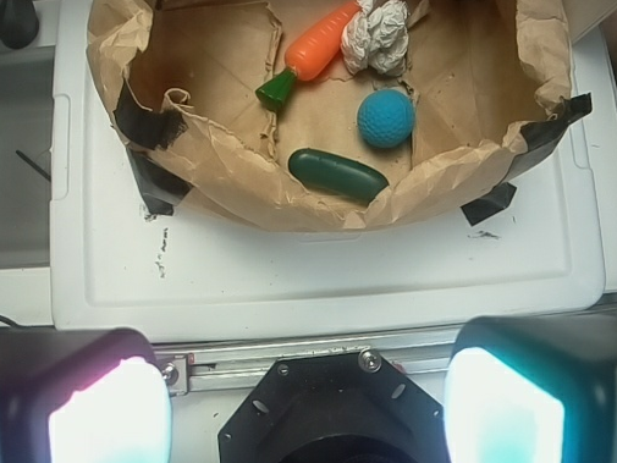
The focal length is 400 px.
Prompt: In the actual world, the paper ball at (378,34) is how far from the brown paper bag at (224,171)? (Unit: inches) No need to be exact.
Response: The straight-line distance between the paper ball at (378,34) and the brown paper bag at (224,171) is 6 inches.

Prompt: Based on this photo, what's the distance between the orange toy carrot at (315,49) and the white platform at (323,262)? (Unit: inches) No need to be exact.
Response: Going straight from the orange toy carrot at (315,49) to the white platform at (323,262) covers 6 inches.

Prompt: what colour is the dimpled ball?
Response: The ball is blue.

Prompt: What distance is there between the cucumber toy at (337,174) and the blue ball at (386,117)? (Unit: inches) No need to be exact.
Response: Between the cucumber toy at (337,174) and the blue ball at (386,117), the distance is 2 inches.

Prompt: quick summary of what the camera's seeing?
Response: A brown paper bag or liner with black tape on it sits on a white surface, holding a few toy-like items and some crumpled paper, with gripper parts at the bottom of the frame.

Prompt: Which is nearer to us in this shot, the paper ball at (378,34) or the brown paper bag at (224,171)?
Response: In the depth comparison of the paper ball at (378,34) and the brown paper bag at (224,171), the closer one is the brown paper bag.

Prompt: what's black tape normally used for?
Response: sticking or holding things together

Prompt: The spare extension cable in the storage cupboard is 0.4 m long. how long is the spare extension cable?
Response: 0.4 m

